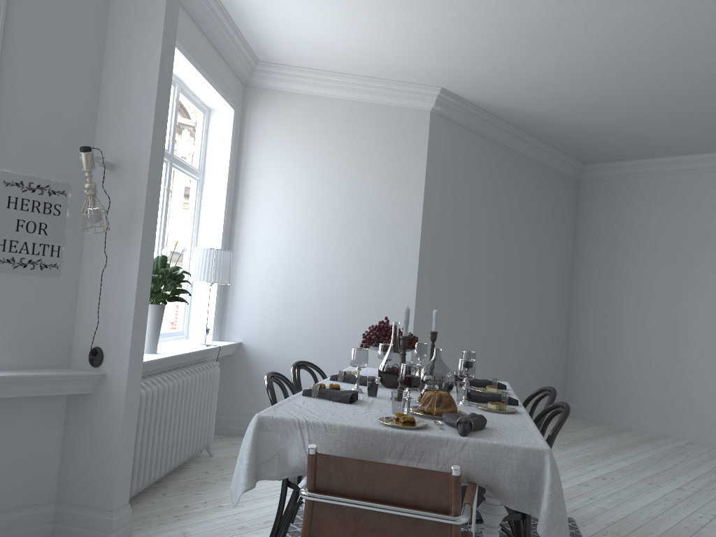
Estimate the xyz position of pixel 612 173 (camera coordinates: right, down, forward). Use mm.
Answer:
(3305, -1229, 8042)

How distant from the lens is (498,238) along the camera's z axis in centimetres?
692

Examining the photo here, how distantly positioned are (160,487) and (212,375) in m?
0.92

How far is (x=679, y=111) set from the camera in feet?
19.4

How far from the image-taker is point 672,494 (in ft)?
15.7

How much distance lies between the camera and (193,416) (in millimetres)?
4312

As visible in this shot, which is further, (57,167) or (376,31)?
(376,31)

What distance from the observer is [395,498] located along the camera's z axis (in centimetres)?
185

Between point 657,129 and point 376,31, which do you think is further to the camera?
point 657,129

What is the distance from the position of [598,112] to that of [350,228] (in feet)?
8.99

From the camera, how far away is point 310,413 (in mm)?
2370

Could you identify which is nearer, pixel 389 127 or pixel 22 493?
pixel 22 493

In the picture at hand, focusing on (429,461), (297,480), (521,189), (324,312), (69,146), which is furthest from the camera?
(521,189)

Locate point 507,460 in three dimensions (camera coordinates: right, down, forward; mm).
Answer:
(507, 649, 2098)

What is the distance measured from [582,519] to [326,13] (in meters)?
3.90

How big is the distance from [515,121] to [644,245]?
2541 millimetres

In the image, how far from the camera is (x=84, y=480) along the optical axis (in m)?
3.01

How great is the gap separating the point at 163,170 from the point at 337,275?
1825mm

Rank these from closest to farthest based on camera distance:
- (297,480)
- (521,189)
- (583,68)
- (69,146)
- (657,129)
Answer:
(297,480) → (69,146) → (583,68) → (657,129) → (521,189)

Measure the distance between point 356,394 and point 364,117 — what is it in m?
3.66

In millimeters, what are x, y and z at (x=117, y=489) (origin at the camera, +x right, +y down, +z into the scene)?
(-1157, 1066, 2988)

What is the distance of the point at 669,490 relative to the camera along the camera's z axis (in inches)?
193

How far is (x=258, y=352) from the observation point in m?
5.58
